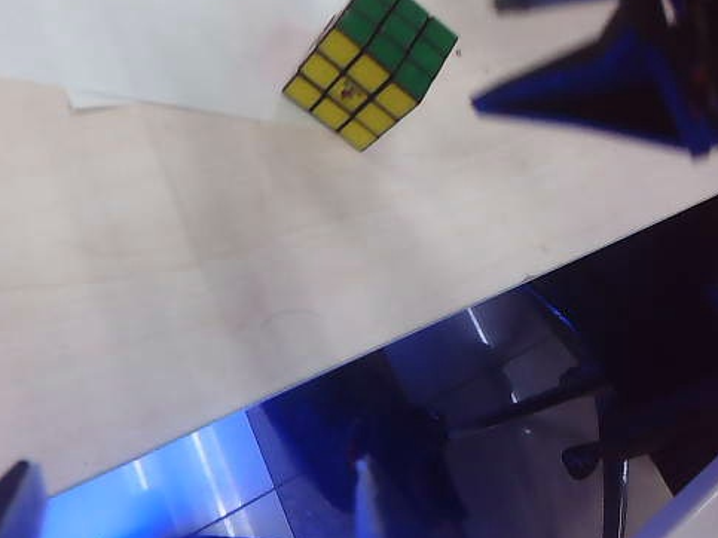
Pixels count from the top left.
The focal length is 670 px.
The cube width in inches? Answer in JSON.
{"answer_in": 3.1}

